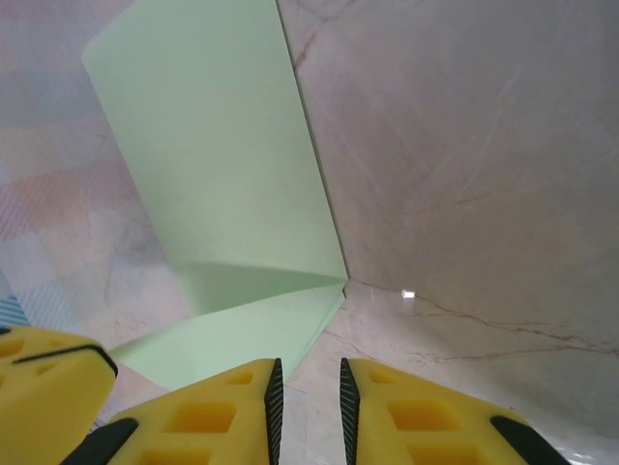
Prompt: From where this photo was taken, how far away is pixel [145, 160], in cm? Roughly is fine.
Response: 16 centimetres

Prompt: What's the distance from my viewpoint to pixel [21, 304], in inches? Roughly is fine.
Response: 22 inches

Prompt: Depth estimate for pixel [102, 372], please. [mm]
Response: 120 millimetres

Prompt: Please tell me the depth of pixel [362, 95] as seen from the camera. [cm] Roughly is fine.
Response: 8 centimetres

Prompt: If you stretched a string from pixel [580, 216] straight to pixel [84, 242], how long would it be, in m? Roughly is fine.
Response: 0.27 metres

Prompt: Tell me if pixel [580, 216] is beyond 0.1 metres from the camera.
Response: no

